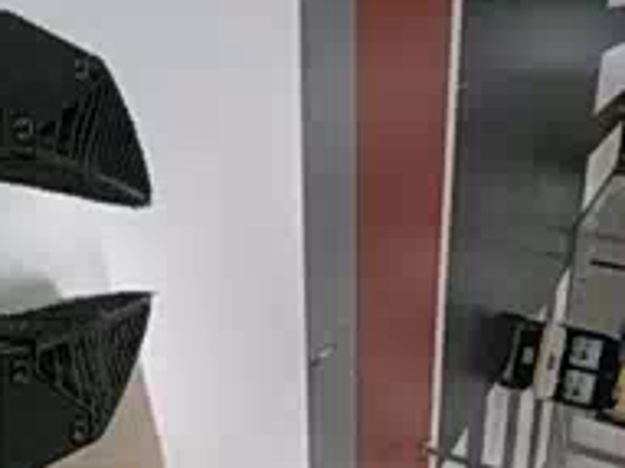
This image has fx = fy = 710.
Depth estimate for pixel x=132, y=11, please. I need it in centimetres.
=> Around 40.8 centimetres
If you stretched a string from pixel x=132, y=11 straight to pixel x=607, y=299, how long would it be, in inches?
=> Around 376.7 inches
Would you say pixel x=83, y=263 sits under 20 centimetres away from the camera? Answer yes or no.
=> No
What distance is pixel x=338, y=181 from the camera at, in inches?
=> Around 93.0 inches
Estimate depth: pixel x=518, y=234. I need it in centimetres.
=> Around 469.7 centimetres
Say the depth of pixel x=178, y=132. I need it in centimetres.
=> Around 45.6 centimetres
